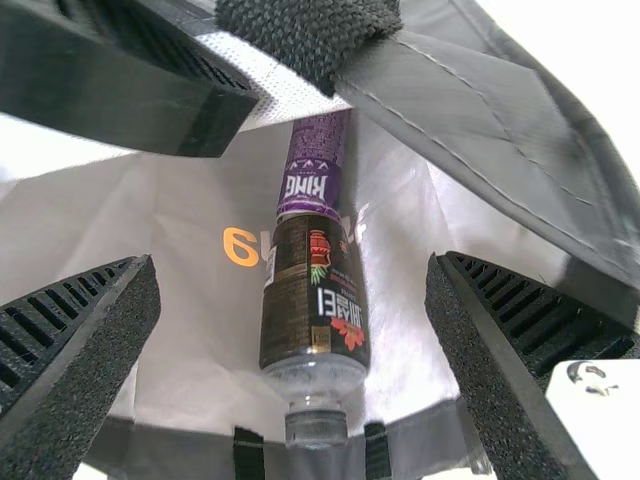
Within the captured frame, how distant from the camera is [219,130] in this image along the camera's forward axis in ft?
0.35

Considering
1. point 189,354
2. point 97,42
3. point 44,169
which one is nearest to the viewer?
point 97,42

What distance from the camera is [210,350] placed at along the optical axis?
9.75 inches

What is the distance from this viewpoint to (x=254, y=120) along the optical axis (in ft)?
0.40

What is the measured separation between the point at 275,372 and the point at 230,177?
0.656 ft

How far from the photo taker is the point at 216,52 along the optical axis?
107mm

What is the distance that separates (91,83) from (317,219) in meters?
0.23

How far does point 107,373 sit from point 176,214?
25.6cm

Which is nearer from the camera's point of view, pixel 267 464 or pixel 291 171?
pixel 267 464

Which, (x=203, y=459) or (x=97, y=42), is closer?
(x=97, y=42)

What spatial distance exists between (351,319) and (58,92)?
223mm

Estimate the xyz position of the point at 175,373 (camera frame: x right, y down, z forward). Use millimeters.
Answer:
(-84, 77, 226)

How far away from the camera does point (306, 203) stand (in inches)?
12.28

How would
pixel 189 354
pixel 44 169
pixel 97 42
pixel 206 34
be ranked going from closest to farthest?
pixel 97 42 → pixel 206 34 → pixel 44 169 → pixel 189 354

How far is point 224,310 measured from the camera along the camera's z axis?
0.900 feet

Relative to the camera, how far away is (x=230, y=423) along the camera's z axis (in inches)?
9.02

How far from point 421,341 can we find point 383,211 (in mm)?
115

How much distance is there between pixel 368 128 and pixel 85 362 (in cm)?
32.8

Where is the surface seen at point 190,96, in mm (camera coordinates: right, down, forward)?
(-31, -34, 92)

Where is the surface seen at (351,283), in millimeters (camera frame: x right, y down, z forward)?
(23, 32, 288)

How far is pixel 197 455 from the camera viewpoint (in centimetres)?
20.9

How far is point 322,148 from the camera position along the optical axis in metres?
0.34

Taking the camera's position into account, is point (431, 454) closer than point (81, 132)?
No
